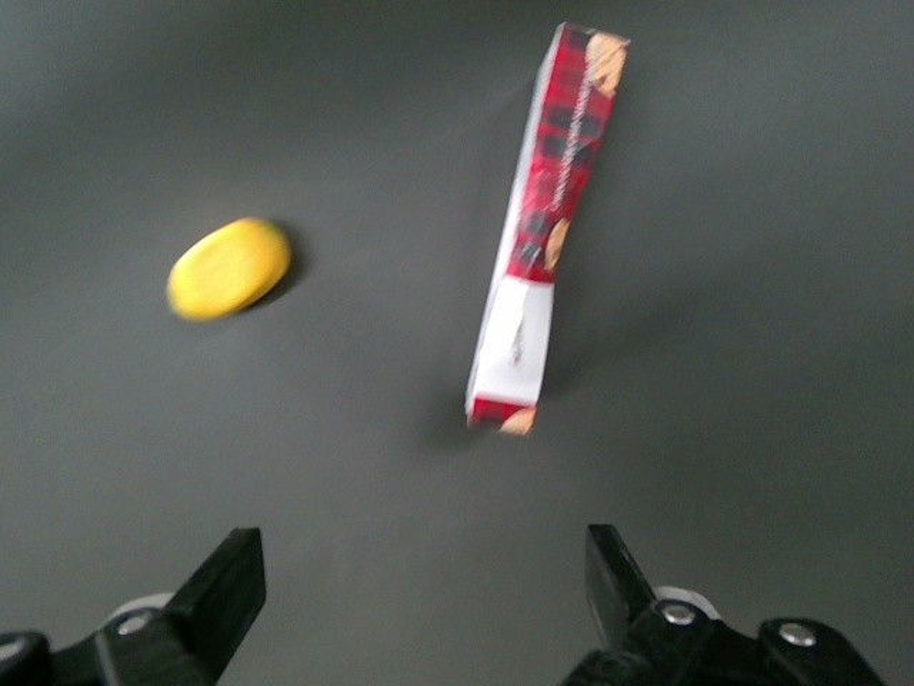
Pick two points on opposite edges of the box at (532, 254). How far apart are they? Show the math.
True span ~ 22.3 cm
Endpoints: (490, 422), (591, 29)
Span in pixels = sqrt((591 - 490)**2 + (422 - 29)**2) = 406 px
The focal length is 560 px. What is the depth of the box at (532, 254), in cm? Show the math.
Distance from the camera = focal length * true span / span in pixels = 560 * 22.3 / 406 = 30.8 cm
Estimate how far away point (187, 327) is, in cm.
39.3
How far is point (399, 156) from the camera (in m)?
0.379
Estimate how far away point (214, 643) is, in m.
0.121
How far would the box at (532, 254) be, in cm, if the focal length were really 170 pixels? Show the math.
Distance from the camera = focal length * true span / span in pixels = 170 * 22.3 / 406 = 9.3 cm
